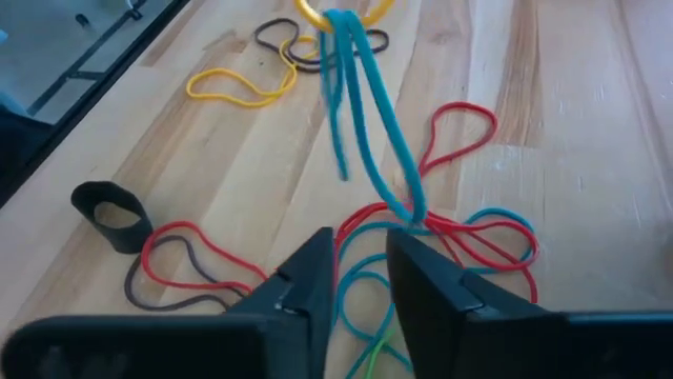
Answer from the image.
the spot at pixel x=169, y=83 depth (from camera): 26.8 centimeters.
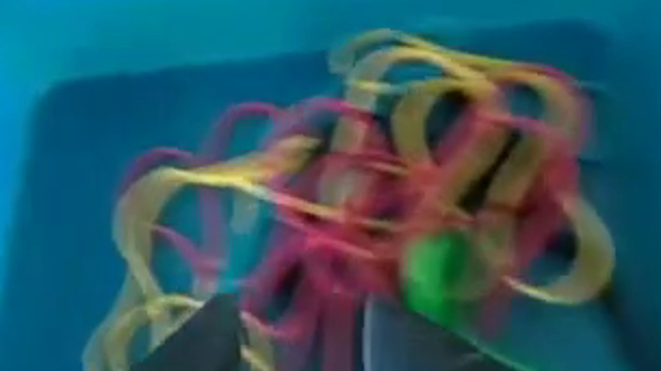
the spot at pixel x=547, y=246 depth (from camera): 22.4 centimeters.
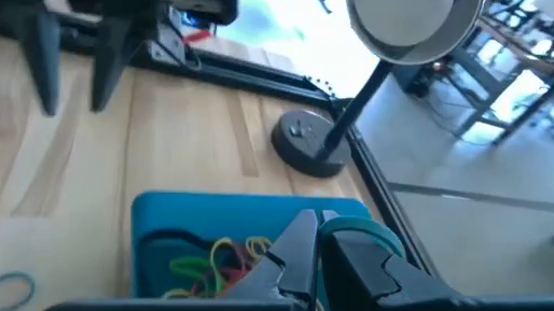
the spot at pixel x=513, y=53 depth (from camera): 261.1 centimeters.
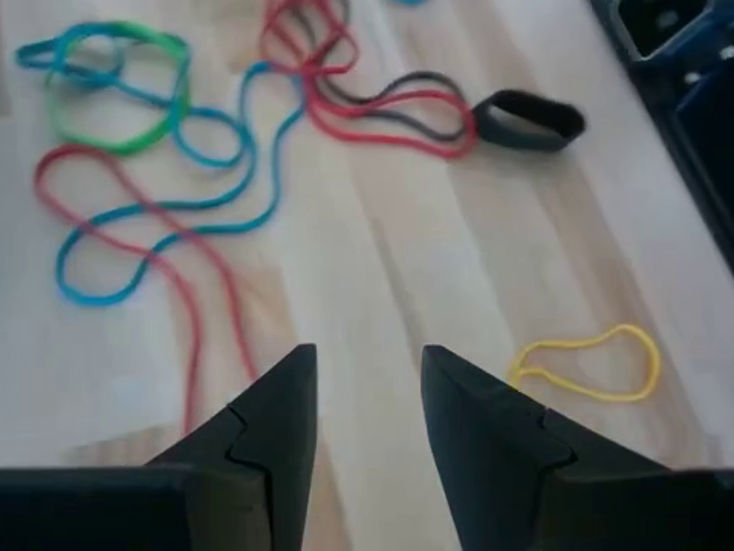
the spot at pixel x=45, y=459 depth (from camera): 14.6 centimeters.
